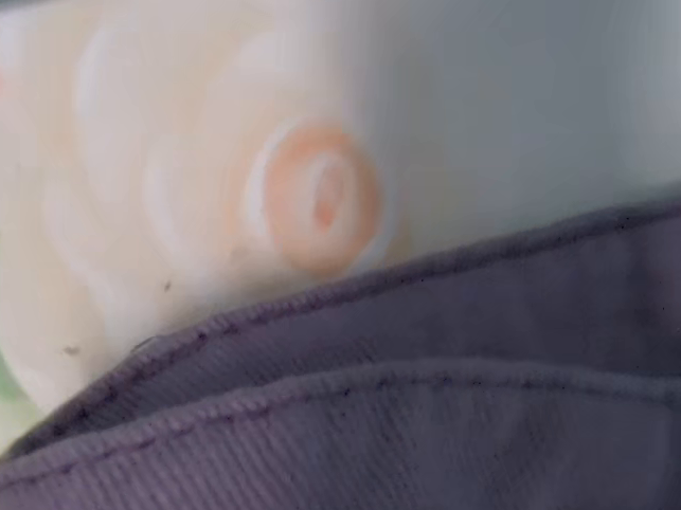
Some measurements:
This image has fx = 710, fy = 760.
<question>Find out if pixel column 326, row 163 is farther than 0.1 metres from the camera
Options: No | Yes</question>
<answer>Yes</answer>
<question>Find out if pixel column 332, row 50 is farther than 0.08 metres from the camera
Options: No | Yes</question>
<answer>Yes</answer>
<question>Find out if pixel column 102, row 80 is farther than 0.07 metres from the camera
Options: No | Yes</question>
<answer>Yes</answer>
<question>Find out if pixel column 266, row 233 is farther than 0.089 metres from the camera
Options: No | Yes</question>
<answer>Yes</answer>
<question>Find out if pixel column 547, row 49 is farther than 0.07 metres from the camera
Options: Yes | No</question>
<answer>Yes</answer>
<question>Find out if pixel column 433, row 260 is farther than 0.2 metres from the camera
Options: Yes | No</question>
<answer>No</answer>
